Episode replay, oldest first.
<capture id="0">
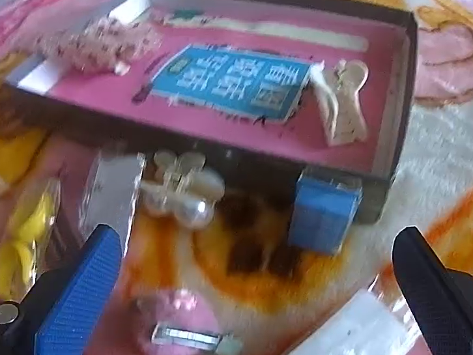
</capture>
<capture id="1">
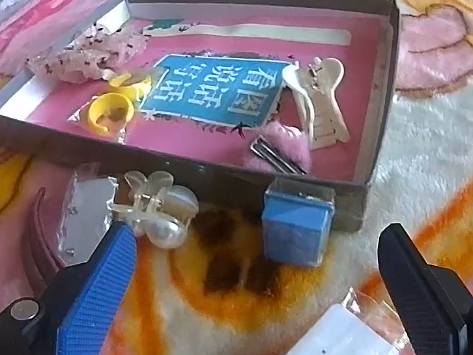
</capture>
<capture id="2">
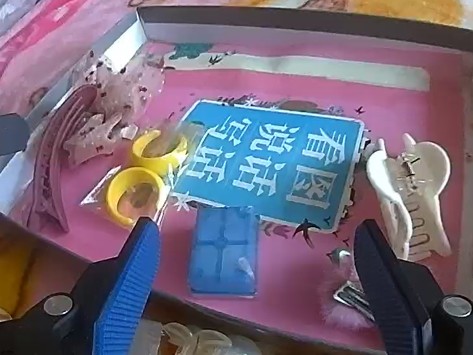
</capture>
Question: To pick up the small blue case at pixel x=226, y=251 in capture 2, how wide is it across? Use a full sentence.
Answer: The estimated width of the small blue case at pixel x=226, y=251 in capture 2 is 1.3 inches.

